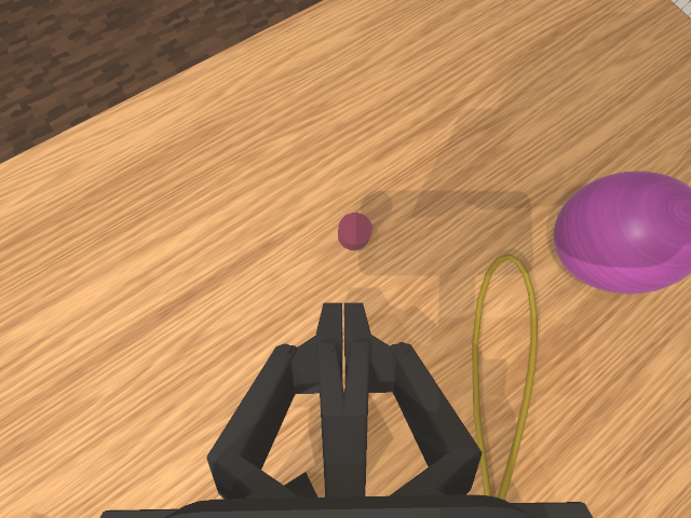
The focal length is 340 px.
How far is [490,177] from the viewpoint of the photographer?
8.98 inches

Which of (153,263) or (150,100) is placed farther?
(150,100)

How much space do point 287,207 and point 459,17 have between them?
20.2cm

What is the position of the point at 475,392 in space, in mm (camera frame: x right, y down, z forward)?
(73, 75, 191)

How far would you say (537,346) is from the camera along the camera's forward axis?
0.199m

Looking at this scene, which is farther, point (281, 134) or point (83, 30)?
point (83, 30)

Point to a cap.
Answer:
(354, 231)

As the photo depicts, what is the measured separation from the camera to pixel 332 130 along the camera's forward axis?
230 mm

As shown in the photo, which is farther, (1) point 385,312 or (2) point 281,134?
(2) point 281,134

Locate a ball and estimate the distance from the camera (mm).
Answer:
(626, 232), 160 mm

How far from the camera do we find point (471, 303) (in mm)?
206

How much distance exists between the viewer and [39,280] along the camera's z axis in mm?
196

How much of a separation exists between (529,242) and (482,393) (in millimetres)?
100

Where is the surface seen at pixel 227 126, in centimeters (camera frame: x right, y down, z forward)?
(-7.9, -8.9, 22.7)

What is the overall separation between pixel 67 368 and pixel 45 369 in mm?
11

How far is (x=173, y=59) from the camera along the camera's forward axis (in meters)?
1.110

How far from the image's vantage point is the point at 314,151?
0.741 ft

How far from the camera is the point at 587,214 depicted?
6.84 inches

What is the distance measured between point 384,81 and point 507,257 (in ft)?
0.489
